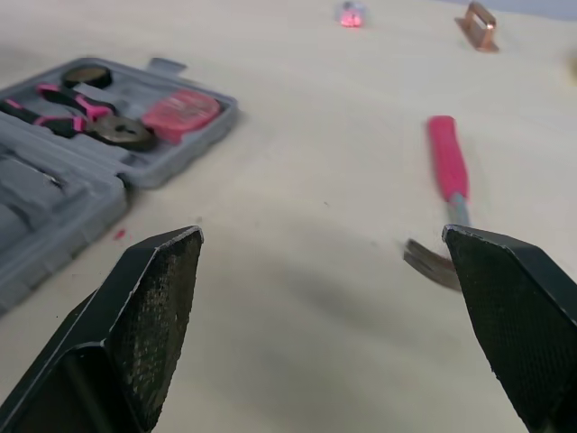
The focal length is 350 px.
camera to the spot at pixel (x=104, y=157) longer than camera to the spot at pixel (x=146, y=78)?
No
How far does the spot at pixel (x=264, y=128) sit from the spot at pixel (x=104, y=157) (cm)? Round it.
Roughly 13 centimetres
depth of the spot at pixel (x=176, y=247)
Give it in cm. Round it.
Roughly 8 centimetres
What distance is the spot at pixel (x=489, y=308) from the camera at (cm)? Round it.
Roughly 8 centimetres
Let me know the depth of the spot at pixel (x=24, y=184). Give it in cm. Round it.
Roughly 24 centimetres
Which has more distance from the camera: the spot at pixel (x=264, y=128) or the spot at pixel (x=177, y=350)?
The spot at pixel (x=264, y=128)
